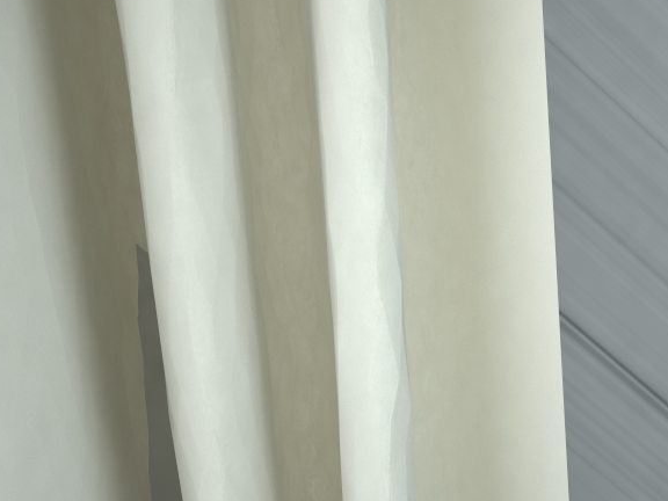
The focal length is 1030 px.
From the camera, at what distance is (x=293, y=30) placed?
635 mm

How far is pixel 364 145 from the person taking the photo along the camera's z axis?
541 mm

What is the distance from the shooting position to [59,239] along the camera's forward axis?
0.56 metres

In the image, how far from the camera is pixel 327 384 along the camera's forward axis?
25.7 inches

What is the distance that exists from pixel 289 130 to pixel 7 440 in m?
0.25

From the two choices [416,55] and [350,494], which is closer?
[350,494]

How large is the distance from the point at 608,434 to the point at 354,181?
0.34m

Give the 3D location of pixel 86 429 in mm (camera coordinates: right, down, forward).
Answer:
(-131, 95, 568)

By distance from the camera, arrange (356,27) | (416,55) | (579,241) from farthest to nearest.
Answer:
(579,241), (416,55), (356,27)

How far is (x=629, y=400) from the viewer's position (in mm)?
759

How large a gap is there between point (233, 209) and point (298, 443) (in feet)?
0.59

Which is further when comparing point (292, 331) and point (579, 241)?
point (579, 241)

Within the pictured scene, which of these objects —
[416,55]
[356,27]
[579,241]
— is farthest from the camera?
[579,241]

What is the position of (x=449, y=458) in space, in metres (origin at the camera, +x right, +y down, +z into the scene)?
(0.07, 0.13, 0.66)

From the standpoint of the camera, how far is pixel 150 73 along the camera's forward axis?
535mm

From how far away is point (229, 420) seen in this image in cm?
55

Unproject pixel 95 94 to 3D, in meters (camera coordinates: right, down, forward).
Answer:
(-0.15, -0.10, 0.67)

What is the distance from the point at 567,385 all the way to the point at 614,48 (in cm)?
25

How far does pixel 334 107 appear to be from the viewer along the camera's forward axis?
0.55m

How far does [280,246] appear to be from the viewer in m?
0.65

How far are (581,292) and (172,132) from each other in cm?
36

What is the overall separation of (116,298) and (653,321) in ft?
1.28

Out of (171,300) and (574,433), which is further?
(574,433)
